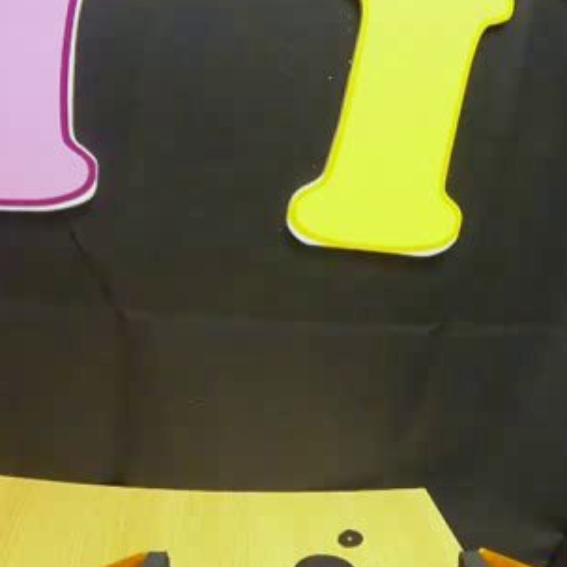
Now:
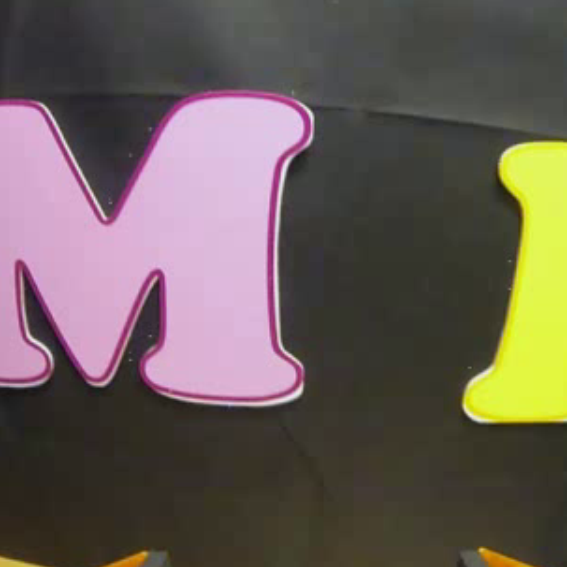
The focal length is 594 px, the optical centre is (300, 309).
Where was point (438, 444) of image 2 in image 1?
[262, 274]
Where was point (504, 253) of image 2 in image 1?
[337, 49]
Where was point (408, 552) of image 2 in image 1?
[238, 417]
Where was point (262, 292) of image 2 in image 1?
[55, 75]
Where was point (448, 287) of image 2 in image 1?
[270, 81]
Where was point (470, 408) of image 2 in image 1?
[296, 226]
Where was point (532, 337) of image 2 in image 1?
[369, 147]
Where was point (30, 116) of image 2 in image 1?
out of view
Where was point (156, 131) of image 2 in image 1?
out of view
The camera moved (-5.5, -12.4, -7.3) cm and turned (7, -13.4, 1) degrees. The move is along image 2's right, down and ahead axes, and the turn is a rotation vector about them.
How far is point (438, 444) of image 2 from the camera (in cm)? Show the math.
In image 1: (262, 274)
Lens distortion: too large to triangulate
Depth ≈ 55.4 cm
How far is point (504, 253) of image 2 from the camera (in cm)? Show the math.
In image 1: (337, 49)
Lens distortion: too large to triangulate
Depth ≈ 51.1 cm
